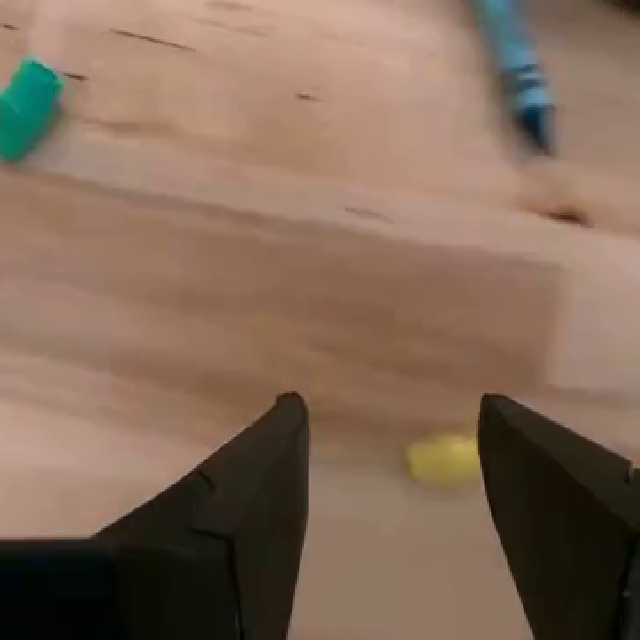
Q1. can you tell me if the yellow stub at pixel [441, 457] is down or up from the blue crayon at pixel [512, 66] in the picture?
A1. down

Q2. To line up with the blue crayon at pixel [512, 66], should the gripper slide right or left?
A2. right

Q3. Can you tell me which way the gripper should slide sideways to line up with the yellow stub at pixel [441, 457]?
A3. right

